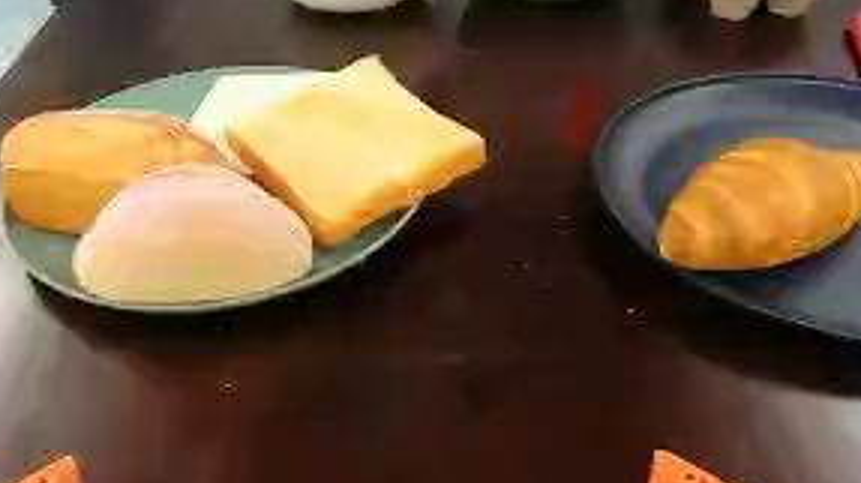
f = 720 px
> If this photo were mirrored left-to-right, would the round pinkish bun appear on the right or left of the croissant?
right
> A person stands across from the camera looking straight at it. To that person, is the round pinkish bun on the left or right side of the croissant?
right
